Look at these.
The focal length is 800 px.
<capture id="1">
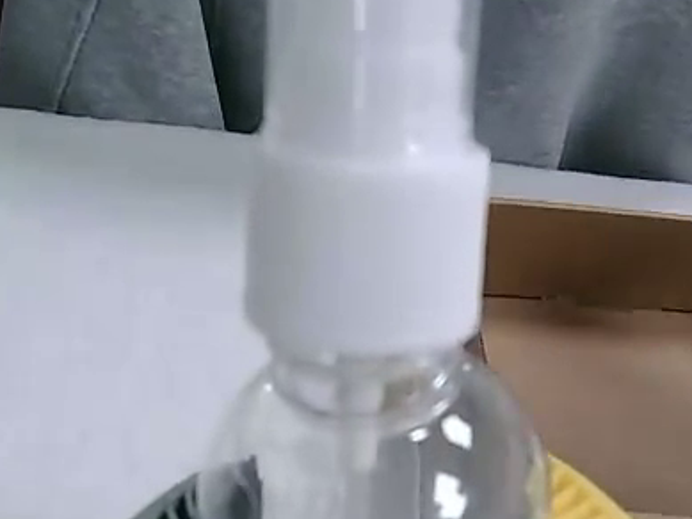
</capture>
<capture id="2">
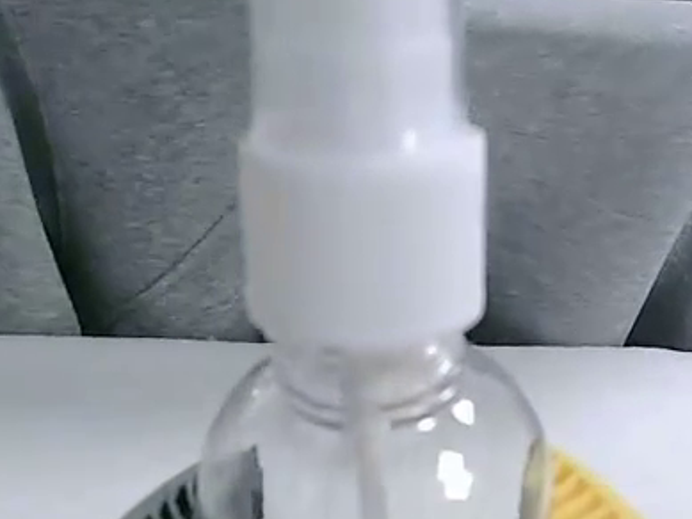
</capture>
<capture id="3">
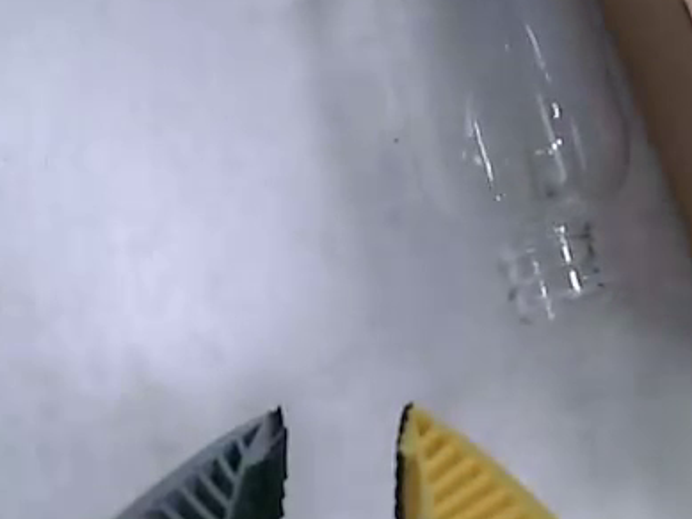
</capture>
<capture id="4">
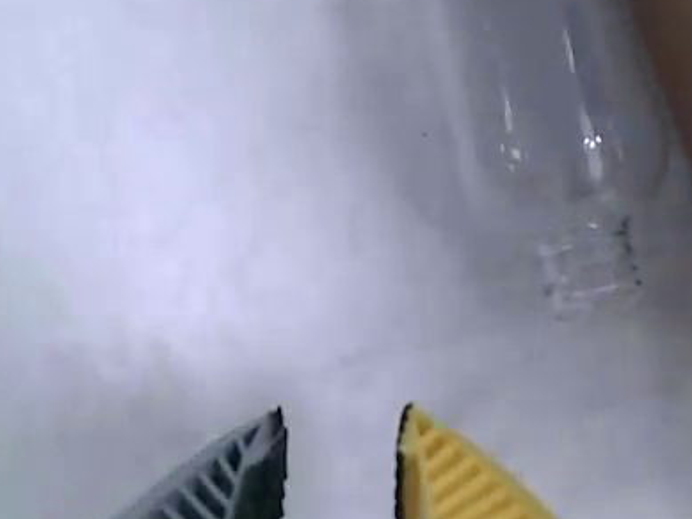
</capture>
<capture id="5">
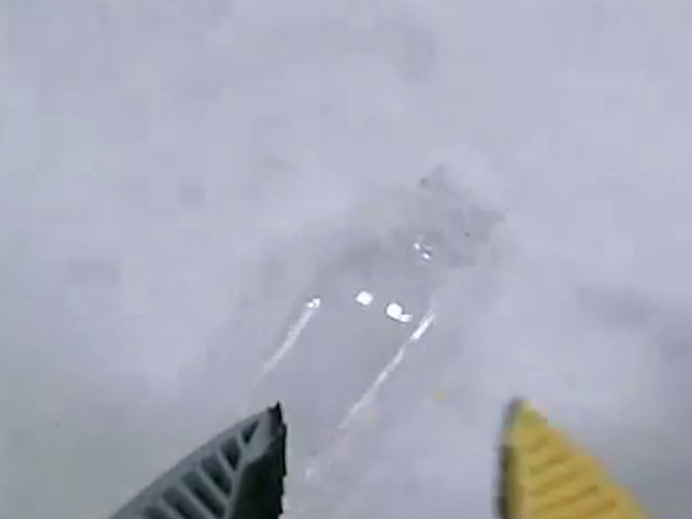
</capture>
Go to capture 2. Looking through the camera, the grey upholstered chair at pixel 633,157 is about 405 mm away.
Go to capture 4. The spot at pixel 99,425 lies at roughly 195 mm from the camera.
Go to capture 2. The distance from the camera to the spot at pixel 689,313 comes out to 474 mm.
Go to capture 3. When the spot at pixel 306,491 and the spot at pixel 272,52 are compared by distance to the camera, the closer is the spot at pixel 306,491.
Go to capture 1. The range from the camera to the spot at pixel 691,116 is 444 mm.
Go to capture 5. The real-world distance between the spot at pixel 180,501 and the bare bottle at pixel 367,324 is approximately 108 mm.
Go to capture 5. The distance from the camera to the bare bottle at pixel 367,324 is 208 mm.
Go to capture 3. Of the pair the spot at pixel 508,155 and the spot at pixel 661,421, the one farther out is the spot at pixel 508,155.
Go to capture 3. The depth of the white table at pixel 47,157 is 227 mm.
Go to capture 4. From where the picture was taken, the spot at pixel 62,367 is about 203 mm away.
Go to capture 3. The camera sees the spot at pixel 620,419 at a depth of 171 mm.
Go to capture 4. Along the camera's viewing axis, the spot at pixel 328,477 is 179 mm out.
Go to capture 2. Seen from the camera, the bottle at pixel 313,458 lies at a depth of 89 mm.
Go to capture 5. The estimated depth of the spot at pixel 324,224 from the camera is 200 mm.
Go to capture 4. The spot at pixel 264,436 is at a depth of 123 mm.
